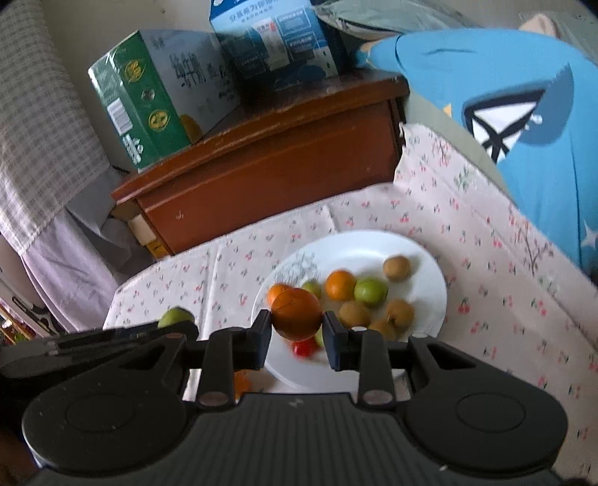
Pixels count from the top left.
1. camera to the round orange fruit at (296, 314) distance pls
approx. 0.135m
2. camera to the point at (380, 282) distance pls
approx. 0.261m
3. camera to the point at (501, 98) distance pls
approx. 0.150m
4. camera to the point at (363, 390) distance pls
approx. 0.061m
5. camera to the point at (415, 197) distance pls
approx. 0.375m
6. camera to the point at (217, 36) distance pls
approx. 0.476m
